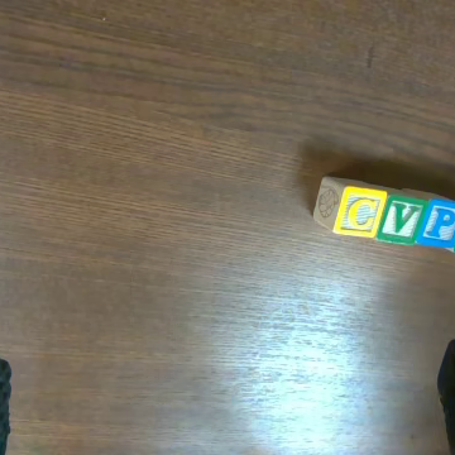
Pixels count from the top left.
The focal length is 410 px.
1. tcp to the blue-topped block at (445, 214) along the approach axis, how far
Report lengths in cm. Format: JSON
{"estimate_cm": 16.8}
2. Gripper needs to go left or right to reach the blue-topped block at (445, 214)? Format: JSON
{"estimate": "right"}
